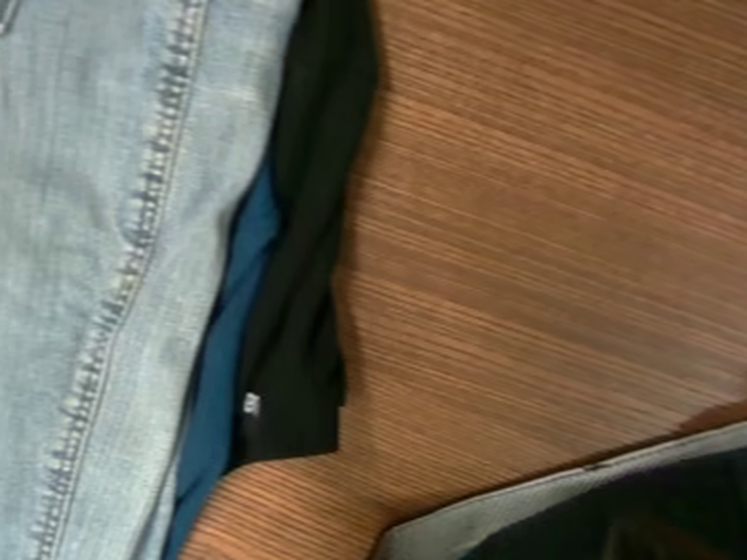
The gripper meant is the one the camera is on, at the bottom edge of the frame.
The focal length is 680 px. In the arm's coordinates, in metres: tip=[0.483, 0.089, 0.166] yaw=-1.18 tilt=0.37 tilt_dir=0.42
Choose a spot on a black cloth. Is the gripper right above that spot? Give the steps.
Black cloth: at (292, 380)
Where the gripper would land: (280, 364)
Error right in the image ≈ 0.004 m
Error up in the image ≈ -0.005 m
Image right, in the arm's axes = (cos(yaw), sin(yaw)) = (cos(-1.18), sin(-1.18)) = (0.381, -0.925)
Image up, in the arm's axes = (-sin(yaw), cos(yaw)) = (0.925, 0.381)
Move = error right · image right + error up · image up = 0.004 · (0.381, -0.925) + (-0.005) · (0.925, 0.381) = (-0.003, -0.006) m
Target = tip + move = (0.483, 0.089) + (-0.003, -0.006) = (0.480, 0.083) m
Distance to move = √((-0.003)² + (-0.006)²) = 0.007 m
Lined up (within 0.02 m)? 0.007 < 0.02, so yes
